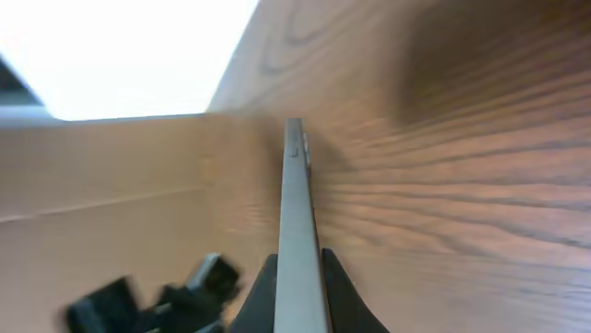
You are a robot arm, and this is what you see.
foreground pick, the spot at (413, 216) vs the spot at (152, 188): the spot at (413, 216)
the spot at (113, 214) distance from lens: 76.0 centimeters
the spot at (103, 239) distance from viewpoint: 74.3 centimeters
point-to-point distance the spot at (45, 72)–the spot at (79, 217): 37.2 centimeters
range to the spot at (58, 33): 42.4 centimeters
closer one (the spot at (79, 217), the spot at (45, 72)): the spot at (45, 72)
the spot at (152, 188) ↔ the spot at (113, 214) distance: 11.1 centimeters
